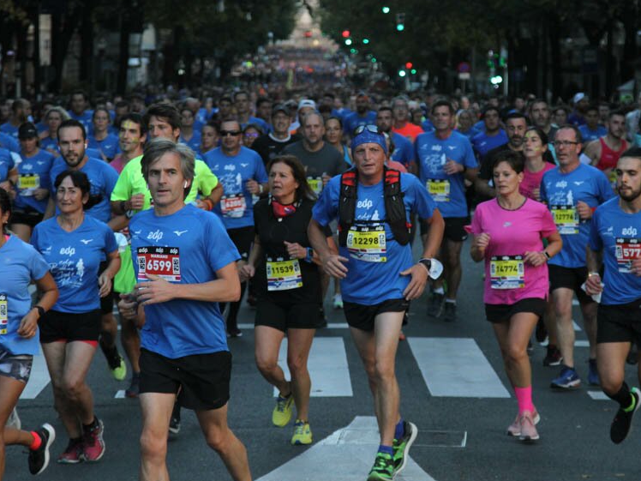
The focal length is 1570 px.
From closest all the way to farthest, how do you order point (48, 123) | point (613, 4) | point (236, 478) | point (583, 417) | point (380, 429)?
point (236, 478) < point (380, 429) < point (583, 417) < point (48, 123) < point (613, 4)

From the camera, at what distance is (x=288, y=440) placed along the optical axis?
9420 millimetres

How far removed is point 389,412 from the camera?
27.4ft

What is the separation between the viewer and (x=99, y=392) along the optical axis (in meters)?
11.2

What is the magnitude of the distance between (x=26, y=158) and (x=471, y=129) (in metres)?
7.74

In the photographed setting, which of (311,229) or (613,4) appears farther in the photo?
(613,4)

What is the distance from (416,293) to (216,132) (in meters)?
9.05

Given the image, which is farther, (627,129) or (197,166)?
(627,129)

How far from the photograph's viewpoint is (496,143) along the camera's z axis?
17393 mm

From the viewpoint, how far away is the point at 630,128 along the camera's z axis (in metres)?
20.3

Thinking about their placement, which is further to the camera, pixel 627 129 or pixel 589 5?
pixel 589 5

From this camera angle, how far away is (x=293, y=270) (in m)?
9.42

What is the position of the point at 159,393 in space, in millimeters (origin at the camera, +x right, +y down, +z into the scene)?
(-704, 673, 6892)

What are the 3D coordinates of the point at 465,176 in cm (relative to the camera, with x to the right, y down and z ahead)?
(138, -61, 1484)

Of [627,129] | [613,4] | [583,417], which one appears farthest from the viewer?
[613,4]

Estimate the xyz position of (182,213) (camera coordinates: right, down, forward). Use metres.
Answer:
(-0.61, -0.12, 6.95)

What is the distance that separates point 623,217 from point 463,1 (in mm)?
38330

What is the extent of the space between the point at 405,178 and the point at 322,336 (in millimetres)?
5185

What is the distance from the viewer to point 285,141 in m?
17.0

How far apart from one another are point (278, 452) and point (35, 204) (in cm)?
614

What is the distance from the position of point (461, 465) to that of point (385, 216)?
1.46 metres

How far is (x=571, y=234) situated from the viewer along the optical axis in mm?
11385

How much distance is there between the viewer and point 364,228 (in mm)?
8543
